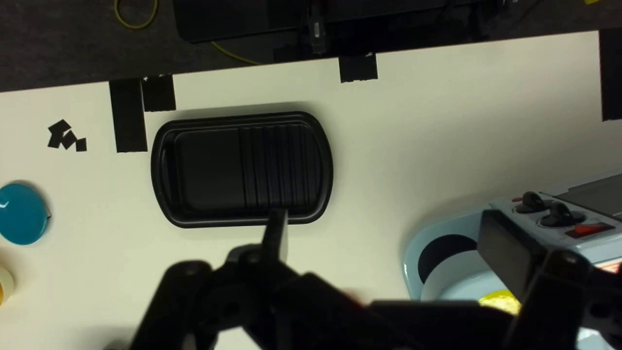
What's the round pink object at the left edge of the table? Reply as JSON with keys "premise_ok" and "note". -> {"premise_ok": false, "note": "the round object at the left edge is teal, not pink"}
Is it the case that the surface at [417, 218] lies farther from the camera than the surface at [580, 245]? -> yes
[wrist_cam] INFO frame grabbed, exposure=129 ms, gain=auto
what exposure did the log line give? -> 129 ms
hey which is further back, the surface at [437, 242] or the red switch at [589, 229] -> the surface at [437, 242]
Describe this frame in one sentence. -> A top-down view of a white tabletop with various objects on it, partly blocked along the bottom by dark gripper parts.
